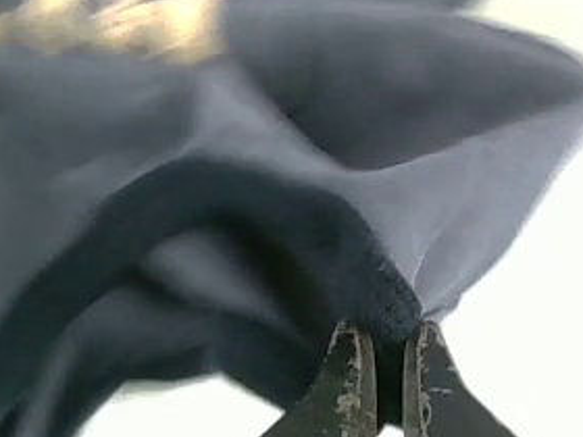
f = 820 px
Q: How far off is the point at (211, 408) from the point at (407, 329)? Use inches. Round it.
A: 7 inches
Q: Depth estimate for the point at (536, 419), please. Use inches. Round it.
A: 14 inches
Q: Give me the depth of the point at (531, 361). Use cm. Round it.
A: 37 centimetres
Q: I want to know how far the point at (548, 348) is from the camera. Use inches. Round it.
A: 15 inches
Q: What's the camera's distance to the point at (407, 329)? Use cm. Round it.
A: 13 centimetres
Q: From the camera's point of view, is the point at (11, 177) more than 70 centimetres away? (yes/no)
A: No
